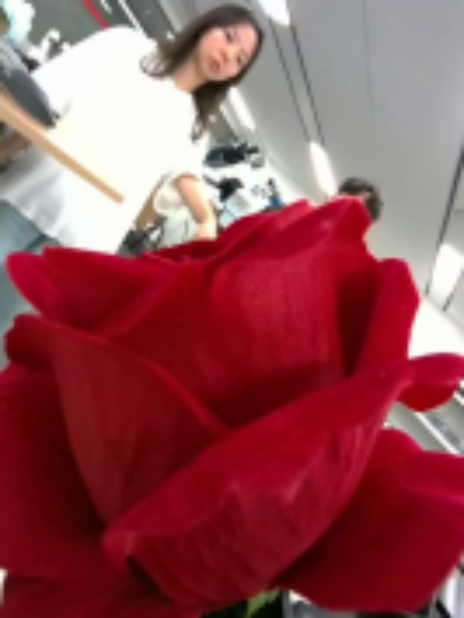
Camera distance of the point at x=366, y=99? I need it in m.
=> It's 3.45 m away.
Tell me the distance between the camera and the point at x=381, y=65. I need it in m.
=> Its depth is about 3.06 m.
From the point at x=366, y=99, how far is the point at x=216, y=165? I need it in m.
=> Around 2.18 m.
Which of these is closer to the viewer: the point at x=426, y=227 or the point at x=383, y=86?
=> The point at x=383, y=86, by the look of it.
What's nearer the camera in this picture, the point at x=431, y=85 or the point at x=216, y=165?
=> I'd say the point at x=216, y=165.
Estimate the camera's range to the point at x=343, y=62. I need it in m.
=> Looks like 3.38 m.
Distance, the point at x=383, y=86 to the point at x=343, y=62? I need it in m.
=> roughly 0.47 m
